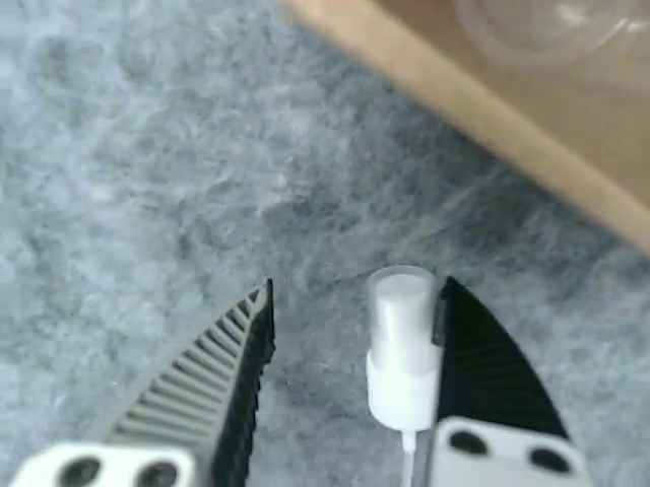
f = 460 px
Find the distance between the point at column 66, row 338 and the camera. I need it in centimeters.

About 14.3 centimeters from the camera.

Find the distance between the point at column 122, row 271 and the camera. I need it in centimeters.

About 13.2 centimeters from the camera.

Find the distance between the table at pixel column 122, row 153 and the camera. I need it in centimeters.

About 11.7 centimeters from the camera.

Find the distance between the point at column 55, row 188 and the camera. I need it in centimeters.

About 12.2 centimeters from the camera.

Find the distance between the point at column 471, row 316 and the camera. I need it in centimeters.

About 11.2 centimeters from the camera.

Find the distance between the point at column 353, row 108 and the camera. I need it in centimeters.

About 10.9 centimeters from the camera.

